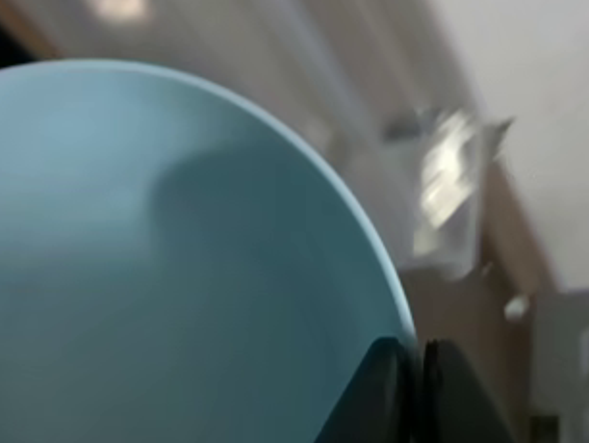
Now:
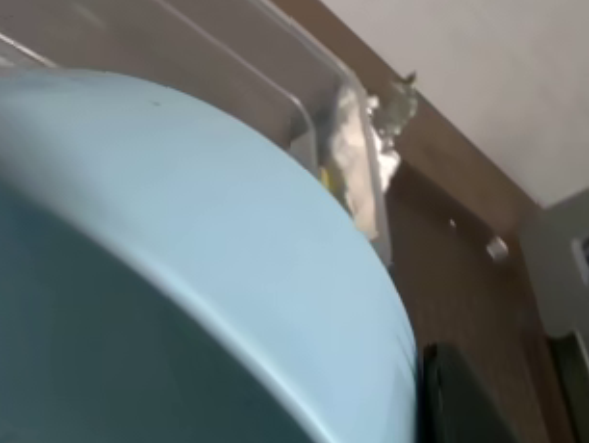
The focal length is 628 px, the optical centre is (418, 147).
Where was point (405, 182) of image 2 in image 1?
[460, 215]
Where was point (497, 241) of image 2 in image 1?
[517, 302]
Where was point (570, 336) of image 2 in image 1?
[555, 416]
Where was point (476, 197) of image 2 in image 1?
[511, 255]
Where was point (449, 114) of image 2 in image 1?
[512, 171]
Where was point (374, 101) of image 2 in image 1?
[469, 132]
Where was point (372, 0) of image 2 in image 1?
[486, 45]
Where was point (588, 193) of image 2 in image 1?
out of view
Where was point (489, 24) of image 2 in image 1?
[582, 104]
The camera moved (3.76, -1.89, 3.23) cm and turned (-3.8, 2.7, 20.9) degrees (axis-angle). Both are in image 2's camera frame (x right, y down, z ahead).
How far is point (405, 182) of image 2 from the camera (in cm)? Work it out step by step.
Match in image 1: (460, 215)
Lens distortion: small
Without the rotation = (460, 215) rotated by (3.8, -2.7, -20.9) degrees = (445, 160)
Disparity in x = 445 - 405 = 40 px
Pixels from centre = 445 - 418 = 27 px
Depth = (focal length * move right - pixels from centre * move ahead) / disparity = (628 * 3.76 - 27 * 3.23) / 40 = (2361.28 - 87.21) / 40 = 2274.07 / 40 = 56.9 cm
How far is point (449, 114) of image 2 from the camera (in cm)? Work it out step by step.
Match in image 1: (512, 171)
Lens distortion: small
Without the rotation = (512, 171) rotated by (3.8, -2.7, -20.9) degrees = (478, 101)
Disparity in x = 478 - 449 = 29 px
Pixels from centre = 478 - 418 = 60 px
Depth = (focal length * move right - pixels from centre * move ahead) / disparity = (628 * 3.76 - 60 * 3.23) / 29 = (2361.28 - 193.8) / 29 = 2167.48 / 29 = 74.7 cm
